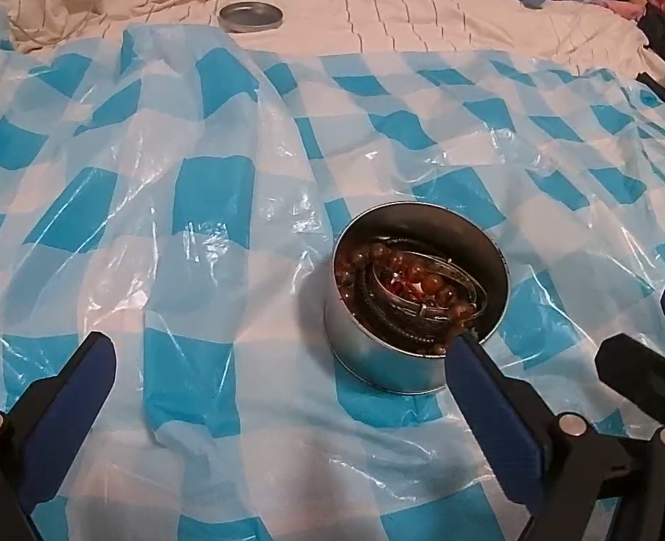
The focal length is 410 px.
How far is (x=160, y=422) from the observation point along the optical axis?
0.565 ft

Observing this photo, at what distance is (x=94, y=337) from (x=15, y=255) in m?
0.15

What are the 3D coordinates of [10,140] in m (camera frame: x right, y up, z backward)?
(-0.277, 0.107, -0.263)

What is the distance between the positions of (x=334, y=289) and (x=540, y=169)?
25.8 cm

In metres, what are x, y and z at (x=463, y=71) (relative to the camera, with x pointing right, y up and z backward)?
(0.173, 0.243, -0.459)

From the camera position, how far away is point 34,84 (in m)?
0.29

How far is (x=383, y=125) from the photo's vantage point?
0.35 m

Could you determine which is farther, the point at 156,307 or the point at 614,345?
the point at 156,307

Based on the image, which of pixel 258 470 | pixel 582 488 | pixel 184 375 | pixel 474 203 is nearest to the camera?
pixel 582 488

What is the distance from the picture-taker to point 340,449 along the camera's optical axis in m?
0.19

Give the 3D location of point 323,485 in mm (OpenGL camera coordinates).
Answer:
(-1, -99, -171)

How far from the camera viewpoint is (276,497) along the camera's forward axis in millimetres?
163

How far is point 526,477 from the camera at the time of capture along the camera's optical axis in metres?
0.07

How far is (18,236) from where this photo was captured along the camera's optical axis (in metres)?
0.21

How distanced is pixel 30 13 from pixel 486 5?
844 mm

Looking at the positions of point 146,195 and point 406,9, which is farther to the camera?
point 406,9

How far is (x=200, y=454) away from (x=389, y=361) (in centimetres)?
9.7

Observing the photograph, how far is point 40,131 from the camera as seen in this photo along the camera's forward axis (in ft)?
0.94

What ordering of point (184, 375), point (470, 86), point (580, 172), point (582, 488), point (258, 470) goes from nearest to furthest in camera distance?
point (582, 488) → point (258, 470) → point (184, 375) → point (580, 172) → point (470, 86)

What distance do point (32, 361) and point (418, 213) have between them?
9.36 inches

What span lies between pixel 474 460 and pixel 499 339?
0.07 meters

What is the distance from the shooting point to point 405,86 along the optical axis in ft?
1.42

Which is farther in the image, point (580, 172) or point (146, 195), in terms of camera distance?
point (580, 172)
